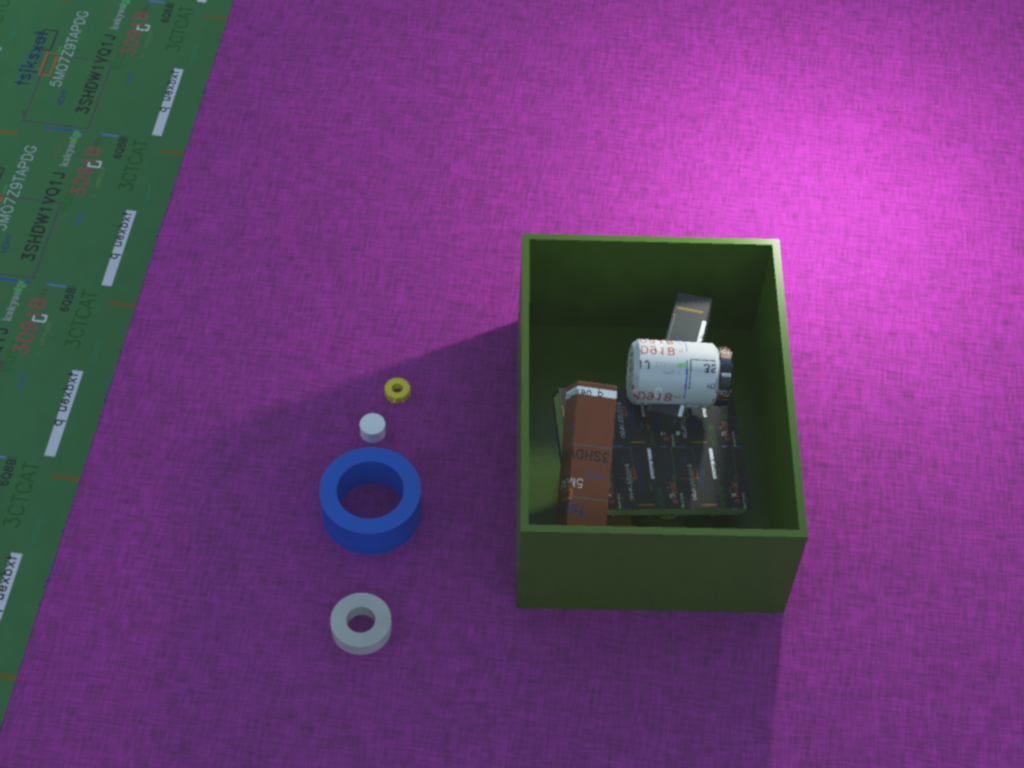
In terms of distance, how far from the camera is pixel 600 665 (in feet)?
6.587

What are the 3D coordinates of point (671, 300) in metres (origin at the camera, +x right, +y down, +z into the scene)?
(0.193, -0.101, 2.223)

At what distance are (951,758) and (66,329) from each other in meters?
1.857

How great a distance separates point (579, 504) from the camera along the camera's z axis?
197.0cm

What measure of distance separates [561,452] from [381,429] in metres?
0.229

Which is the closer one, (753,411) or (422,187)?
(753,411)

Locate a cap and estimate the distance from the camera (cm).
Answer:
[372,428], 215.4 cm

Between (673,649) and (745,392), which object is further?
(745,392)

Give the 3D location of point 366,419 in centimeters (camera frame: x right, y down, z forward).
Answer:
(-17.2, 4.2, 216.1)

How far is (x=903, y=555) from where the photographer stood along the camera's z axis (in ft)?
6.879

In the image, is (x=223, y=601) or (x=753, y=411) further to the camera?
(x=753, y=411)

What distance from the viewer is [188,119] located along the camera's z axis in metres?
3.524

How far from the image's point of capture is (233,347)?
2238 millimetres

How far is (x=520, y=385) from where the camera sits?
2.052 metres

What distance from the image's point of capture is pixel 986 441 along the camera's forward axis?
2.189 metres

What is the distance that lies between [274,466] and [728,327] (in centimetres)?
58.4

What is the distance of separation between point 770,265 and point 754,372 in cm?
15.3

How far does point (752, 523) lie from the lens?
2112mm
